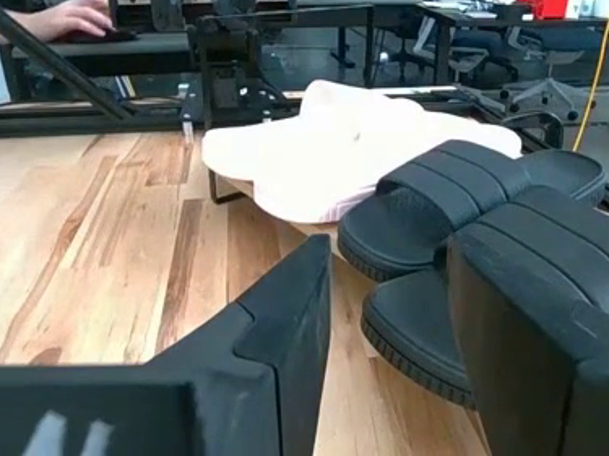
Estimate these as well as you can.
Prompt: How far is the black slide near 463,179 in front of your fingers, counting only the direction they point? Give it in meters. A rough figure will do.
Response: 0.23 m.

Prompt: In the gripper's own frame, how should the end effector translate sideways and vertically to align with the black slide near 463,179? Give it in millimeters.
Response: It's 66 mm to the right and 76 mm down.

